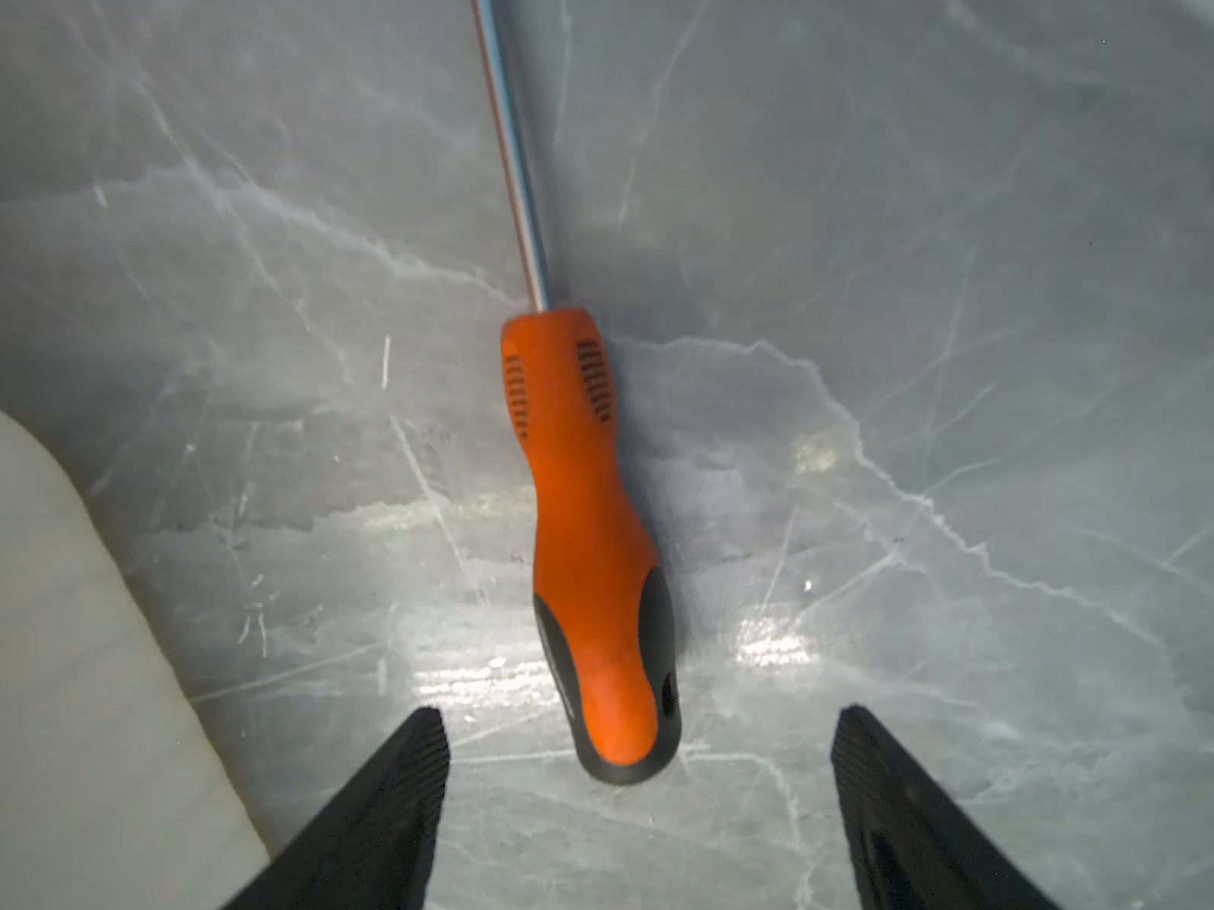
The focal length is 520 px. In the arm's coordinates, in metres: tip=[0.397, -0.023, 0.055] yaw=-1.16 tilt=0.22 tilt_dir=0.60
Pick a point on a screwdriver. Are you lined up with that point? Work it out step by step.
Screwdriver: at (601, 599)
Going straight down, the gripper lands at: (660, 679)
Gap right in the image ≈ -0.013 m
Gap up in the image ≈ 0.018 m
Image right, in the arm's axes = (cos(yaw), sin(yaw)) = (cos(-1.16), sin(-1.16)) = (0.399, -0.917)
Image up, in the arm's axes = (-sin(yaw), cos(yaw)) = (0.917, 0.399)
Move = gap right × image right + gap up × image up = -0.013 × (0.399, -0.917) + 0.018 × (0.917, 0.399) = (0.011, 0.019) m
New position = tip + move = (0.397, -0.023) + (0.011, 0.019) = (0.408, -0.004) m
Length of the move = √(0.011² + 0.019²) = 0.022 m
Lined up (within 0.02 m)? 0.022 ≥ 0.02, so no
